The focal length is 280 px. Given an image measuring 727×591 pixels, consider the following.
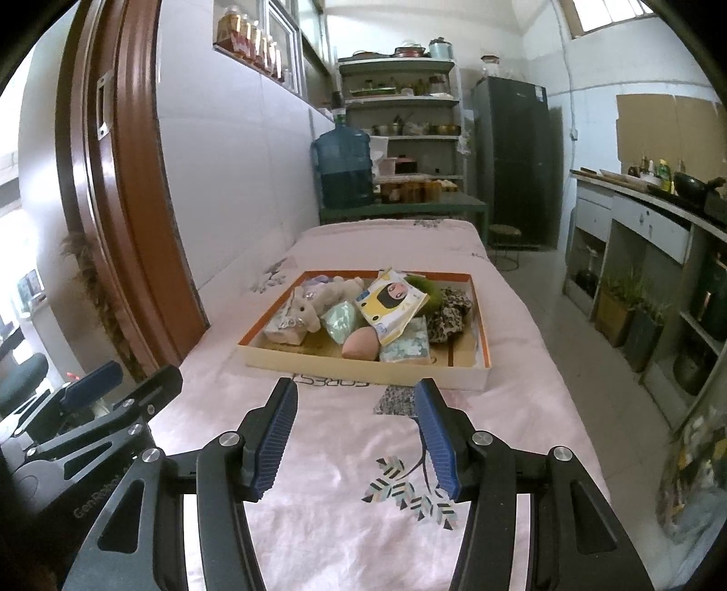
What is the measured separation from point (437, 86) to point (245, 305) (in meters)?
2.56

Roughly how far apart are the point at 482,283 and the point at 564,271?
177.5 cm

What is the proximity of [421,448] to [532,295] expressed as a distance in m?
1.56

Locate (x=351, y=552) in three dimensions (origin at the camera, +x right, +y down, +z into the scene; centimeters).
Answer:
(-0.6, 17.4, 14.6)

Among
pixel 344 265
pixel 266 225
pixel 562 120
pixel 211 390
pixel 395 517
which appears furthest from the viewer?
pixel 562 120

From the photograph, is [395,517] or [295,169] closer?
[395,517]

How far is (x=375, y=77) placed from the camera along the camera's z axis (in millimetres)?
1885

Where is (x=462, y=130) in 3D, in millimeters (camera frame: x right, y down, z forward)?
(838, -1461, 1815)

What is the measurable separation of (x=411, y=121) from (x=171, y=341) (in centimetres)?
249.6

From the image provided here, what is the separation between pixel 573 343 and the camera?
3.346 ft

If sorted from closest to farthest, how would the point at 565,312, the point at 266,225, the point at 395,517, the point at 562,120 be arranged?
1. the point at 395,517
2. the point at 266,225
3. the point at 565,312
4. the point at 562,120

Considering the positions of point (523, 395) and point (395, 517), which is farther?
point (523, 395)

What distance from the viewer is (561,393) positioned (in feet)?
0.80

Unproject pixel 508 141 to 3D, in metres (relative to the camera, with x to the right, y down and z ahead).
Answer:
(1.179, -1.331, 1.678)

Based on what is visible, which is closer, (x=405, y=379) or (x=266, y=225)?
(x=405, y=379)

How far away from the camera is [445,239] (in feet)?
2.30

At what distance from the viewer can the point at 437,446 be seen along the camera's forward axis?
0.08 metres

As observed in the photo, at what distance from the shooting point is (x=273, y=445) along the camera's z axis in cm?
8.4

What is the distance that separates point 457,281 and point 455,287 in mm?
11

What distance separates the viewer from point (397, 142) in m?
2.11

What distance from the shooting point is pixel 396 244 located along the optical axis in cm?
70.5

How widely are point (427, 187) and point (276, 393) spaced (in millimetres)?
1306

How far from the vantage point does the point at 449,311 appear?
341 millimetres
